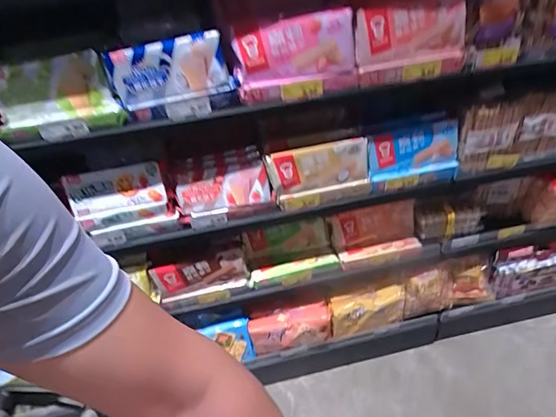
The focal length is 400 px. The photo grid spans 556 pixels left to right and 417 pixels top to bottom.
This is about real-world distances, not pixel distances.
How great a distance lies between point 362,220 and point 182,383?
3.017 feet

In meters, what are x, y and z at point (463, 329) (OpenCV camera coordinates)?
(0.660, 0.429, 1.376)

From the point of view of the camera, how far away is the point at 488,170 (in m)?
1.043

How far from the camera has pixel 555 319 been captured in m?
1.332

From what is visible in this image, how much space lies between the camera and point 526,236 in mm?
1203

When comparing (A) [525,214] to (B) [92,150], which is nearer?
(B) [92,150]

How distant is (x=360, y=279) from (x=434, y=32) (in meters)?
0.736

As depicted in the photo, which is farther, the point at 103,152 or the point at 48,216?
the point at 103,152

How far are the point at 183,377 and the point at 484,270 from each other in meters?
1.196

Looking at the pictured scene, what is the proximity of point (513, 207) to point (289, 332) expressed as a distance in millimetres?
789

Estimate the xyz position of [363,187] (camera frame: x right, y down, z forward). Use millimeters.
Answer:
(221, -54, 1018)

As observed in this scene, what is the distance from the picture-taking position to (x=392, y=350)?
1365mm

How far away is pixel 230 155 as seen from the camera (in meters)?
1.010

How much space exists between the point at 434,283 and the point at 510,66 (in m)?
0.674

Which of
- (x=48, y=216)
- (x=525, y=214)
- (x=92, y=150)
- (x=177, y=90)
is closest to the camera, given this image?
(x=48, y=216)

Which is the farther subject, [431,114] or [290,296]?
[290,296]

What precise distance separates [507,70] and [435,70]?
17.1 cm

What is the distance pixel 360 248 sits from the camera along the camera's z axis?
3.875 ft

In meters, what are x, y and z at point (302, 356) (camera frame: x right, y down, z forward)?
(0.083, 0.487, 1.308)

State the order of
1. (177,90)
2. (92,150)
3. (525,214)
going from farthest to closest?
(525,214) > (92,150) > (177,90)

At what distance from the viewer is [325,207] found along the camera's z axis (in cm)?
101.8

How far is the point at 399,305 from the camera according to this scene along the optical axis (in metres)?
1.258

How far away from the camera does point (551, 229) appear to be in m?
1.191
